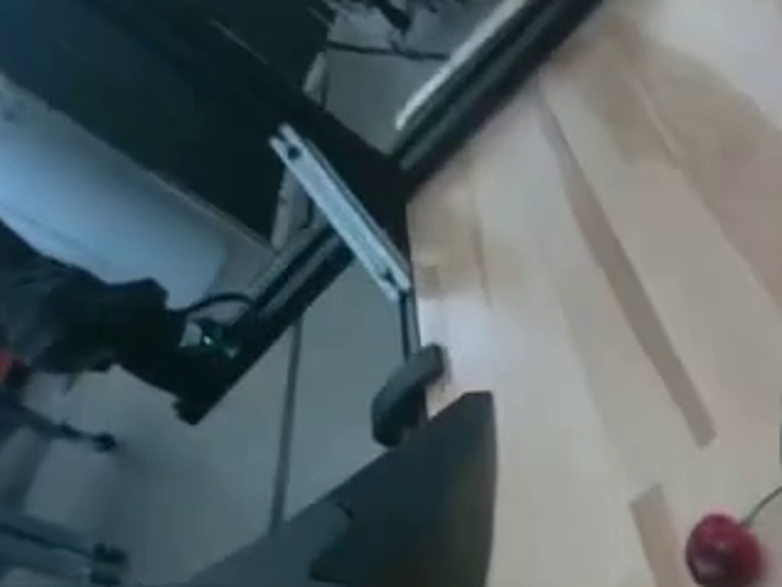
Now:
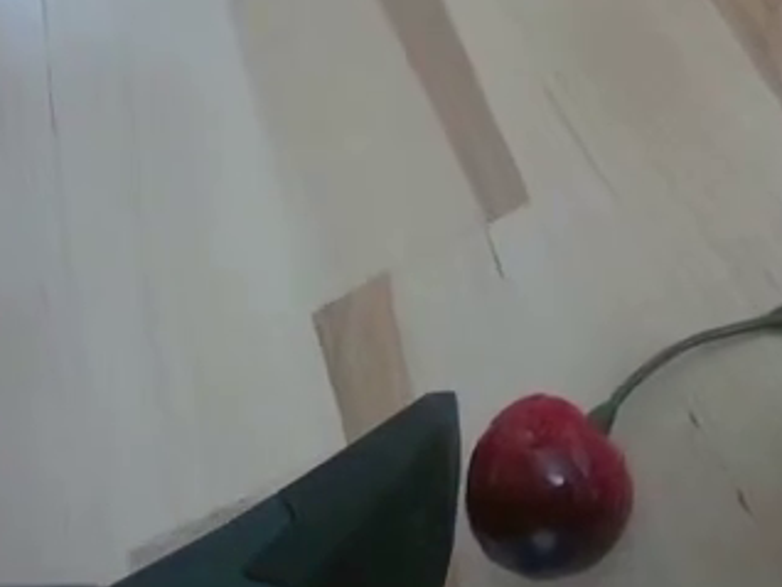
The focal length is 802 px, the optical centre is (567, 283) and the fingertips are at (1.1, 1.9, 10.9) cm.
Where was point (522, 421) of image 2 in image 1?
[708, 522]
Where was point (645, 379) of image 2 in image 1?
[766, 507]
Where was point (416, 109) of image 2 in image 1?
[666, 404]
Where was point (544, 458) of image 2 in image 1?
[713, 536]
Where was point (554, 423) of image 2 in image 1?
[721, 523]
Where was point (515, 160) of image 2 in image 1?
[710, 414]
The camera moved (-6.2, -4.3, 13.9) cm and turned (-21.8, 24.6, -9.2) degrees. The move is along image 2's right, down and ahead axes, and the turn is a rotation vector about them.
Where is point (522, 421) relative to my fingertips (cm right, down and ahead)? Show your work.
Match in image 1: (708, 522)
Lens distortion: small
Without the rotation = (708, 522) rotated by (21.8, -24.6, 9.2) degrees = (341, 199)
Shift in y = 199 - 421 = -222 px
Pixels from centre = 199 - 283 = -84 px
Depth = (focal length * move down - pixels from centre * move ahead) / shift = (802 * (-4.3) - (-84) * 13.9) / (-222) = (-3448.6 - (-1167.6)) / (-222) = -2281 / (-222) = 10.3 cm
Right of the camera = (x - centre x) * depth / focal length = (522 - 567) * 10.3 / 802 = -0.6 cm
Down from the camera = (y - centre y) * depth / focal length = (421 - 283) * 10.3 / 802 = 1.8 cm
Offset = (right, down, depth) - fingertips = (-0.6, 1.8, 10.3) - (1.1, 1.9, 10.9) = (-1.7, -0.1, -0.6) cm
Between the fingers? yes
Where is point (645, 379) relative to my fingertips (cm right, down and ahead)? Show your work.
Match in image 1: (766, 507)
Lens distortion: small
Without the rotation = (766, 507) rotated by (21.8, -24.6, 9.2) degrees = (400, 192)
Shift in x = 400 - 645 = -245 px
Pixels from centre = 400 - 567 = -167 px
Depth = (focal length * move right - pixels from centre * move ahead) / shift = (802 * (-6.2) - (-167) * 13.9) / (-245) = (-4972.4 - (-2321.3)) / (-245) = -2651.1 / (-245) = 10.8 cm
Right of the camera = (x - centre x) * depth / focal length = (645 - 567) * 10.8 / 802 = 1.1 cm
Down from the camera = (y - centre y) * depth / focal length = (379 - 283) * 10.8 / 802 = 1.3 cm
Offset = (right, down, depth) - fingertips = (1.1, 1.3, 10.8) - (1.1, 1.9, 10.9) = (0.0, -0.6, -0.1) cm
Between the fingers? yes
